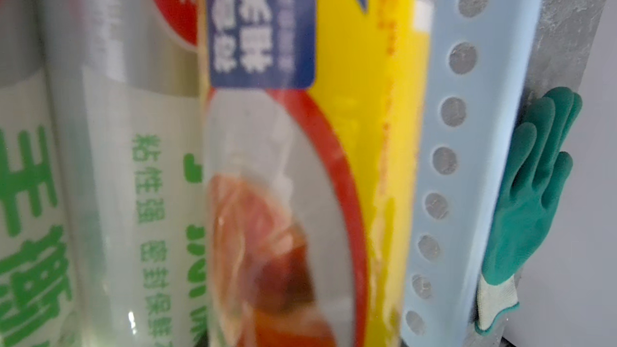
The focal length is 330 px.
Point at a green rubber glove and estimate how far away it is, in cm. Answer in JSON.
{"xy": [530, 192], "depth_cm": 28.1}
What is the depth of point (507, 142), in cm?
9.4
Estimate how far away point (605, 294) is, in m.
0.395
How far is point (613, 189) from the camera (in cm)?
37.7
